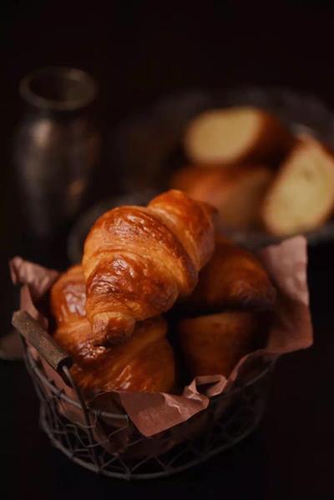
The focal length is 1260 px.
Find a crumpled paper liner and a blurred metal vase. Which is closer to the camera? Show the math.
Crumpled paper liner: pixel (200, 388), depth ~ 101.5 cm
Blurred metal vase: pixel (55, 147), depth ~ 131.3 cm
Depths: 101.5 < 131.3
Answer: crumpled paper liner
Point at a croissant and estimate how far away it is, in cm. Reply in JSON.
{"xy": [143, 262], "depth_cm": 99.1}
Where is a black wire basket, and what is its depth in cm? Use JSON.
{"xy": [121, 428], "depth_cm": 98.5}
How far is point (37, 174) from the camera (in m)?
1.323
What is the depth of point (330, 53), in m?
1.844
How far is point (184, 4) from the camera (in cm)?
191.3
